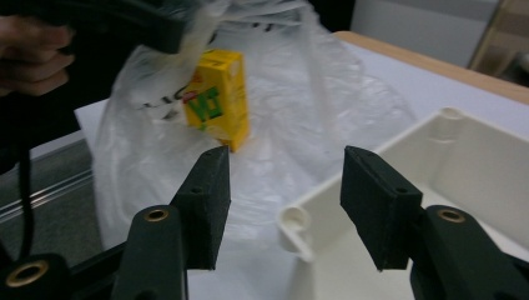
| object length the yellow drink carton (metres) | 0.097 |
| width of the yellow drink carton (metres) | 0.067 |
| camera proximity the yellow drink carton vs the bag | yellow drink carton |
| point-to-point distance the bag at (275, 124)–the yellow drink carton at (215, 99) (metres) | 0.095 |
